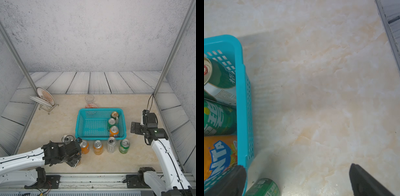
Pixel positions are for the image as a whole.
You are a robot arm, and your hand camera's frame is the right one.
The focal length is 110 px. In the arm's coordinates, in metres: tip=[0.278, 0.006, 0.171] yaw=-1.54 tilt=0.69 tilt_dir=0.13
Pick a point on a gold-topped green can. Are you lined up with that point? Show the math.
Gold-topped green can: at (209, 76)
Where the gripper would land if lowered vertically: (304, 144)
Error right in the picture ≈ -0.144 m
Error up in the picture ≈ 0.103 m
Picture right, in the arm's axes = (cos(yaw), sin(yaw)) = (cos(-1.54), sin(-1.54)) = (0.031, -1.000)
Picture up, in the arm's axes = (-sin(yaw), cos(yaw)) = (1.000, 0.031)
Move = error right × picture right + error up × picture up = -0.144 × (0.031, -1.000) + 0.103 × (1.000, 0.031) = (0.099, 0.147) m
New position = tip + move = (0.278, 0.006) + (0.099, 0.147) = (0.377, 0.153) m
Distance to move = √(0.099² + 0.147²) = 0.177 m
Lined up (within 0.02 m)? 0.177 ≥ 0.02, so no
